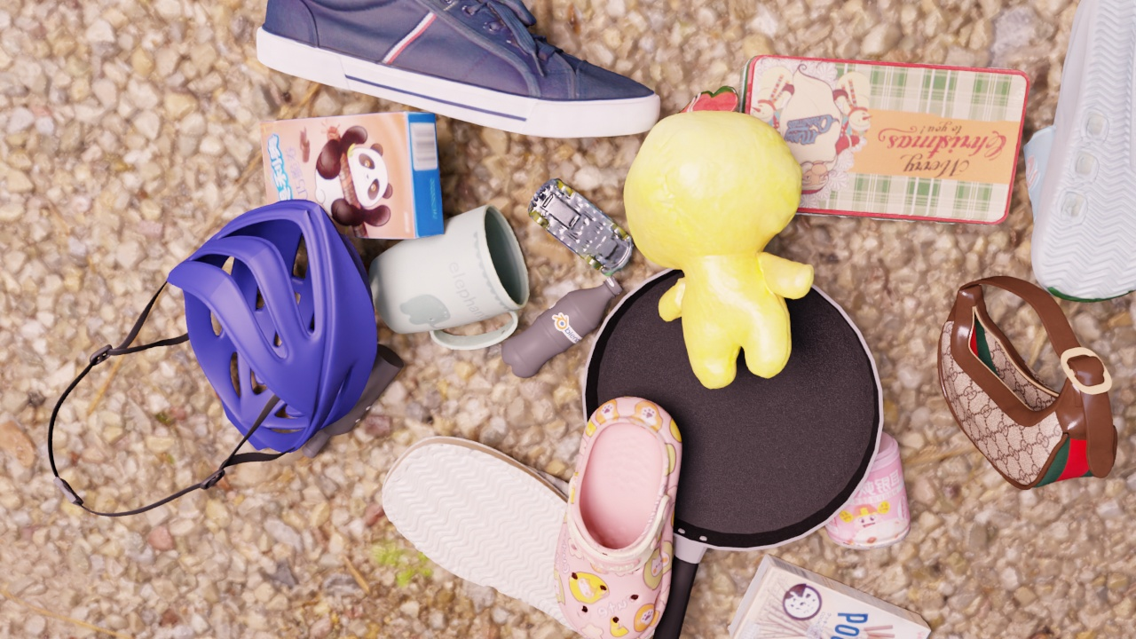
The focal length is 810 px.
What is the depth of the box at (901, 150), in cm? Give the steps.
Edge pixels: (739, 107), (1023, 124)
True span ≈ 21.3 cm
Span in pixels = √((1023 − 739)² + (124 − 107)²) = 285 px
Depth = focal length × true span / span in pixels = 810 × 21.3 / 285 = 60.5 cm
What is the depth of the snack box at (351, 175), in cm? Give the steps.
Edge pixels: (263, 173), (440, 173)
True span ≈ 13.0 cm
Span in pixels = 440 − 263 = 177 px
Depth = focal length × true span / span in pixels = 810 × 13.0 / 177 = 59.5 cm
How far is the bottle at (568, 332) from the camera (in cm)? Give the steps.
Edge pixels: (509, 366), (618, 283)
True span ≈ 11.0 cm
Span in pixels = √((618 − 509)² + (366 − 283)²) = 137 px
Depth = focal length × true span / span in pixels = 810 × 11.0 / 137 = 65.0 cm
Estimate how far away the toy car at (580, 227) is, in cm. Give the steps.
Edge pixels: (537, 190), (627, 262)
True span ≈ 9.1 cm
Span in pixels = √((627 − 537)² + (262 − 190)²) = 115 px
Depth = focal length × true span / span in pixels = 810 × 9.1 / 115 = 64.1 cm
